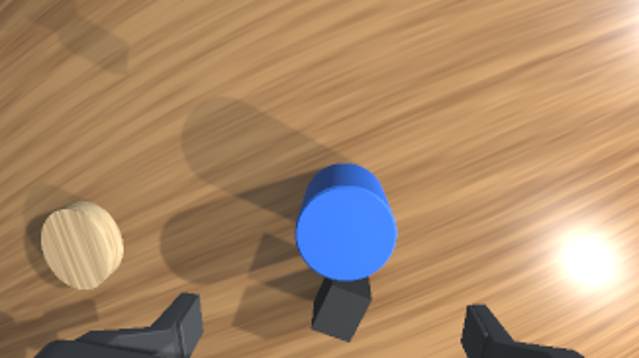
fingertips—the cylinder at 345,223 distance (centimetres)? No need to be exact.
Close to 8 centimetres.
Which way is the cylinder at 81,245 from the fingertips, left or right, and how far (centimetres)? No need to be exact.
Estimate: 17 centimetres to the left.
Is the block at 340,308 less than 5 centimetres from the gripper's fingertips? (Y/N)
N.
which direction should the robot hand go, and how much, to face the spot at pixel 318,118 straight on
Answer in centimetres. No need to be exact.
Correction is 1 centimetre to the left and 6 centimetres up.
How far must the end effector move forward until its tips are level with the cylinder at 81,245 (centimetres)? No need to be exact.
11 centimetres forward.
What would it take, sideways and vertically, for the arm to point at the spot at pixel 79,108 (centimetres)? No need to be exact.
18 centimetres to the left and 7 centimetres up should do it.
